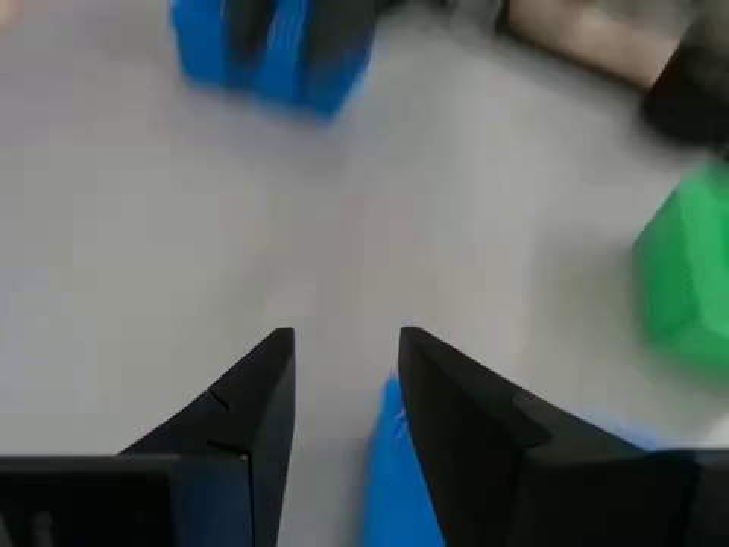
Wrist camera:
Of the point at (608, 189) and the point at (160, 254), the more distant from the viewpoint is the point at (608, 189).
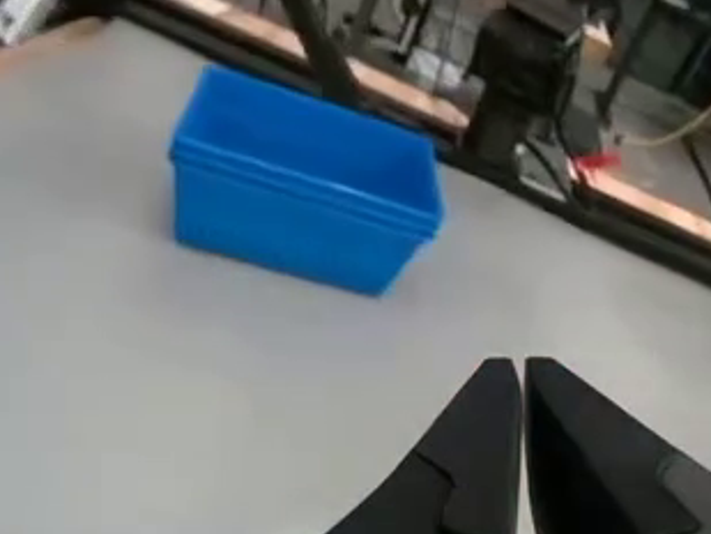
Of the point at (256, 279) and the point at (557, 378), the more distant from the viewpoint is the point at (256, 279).
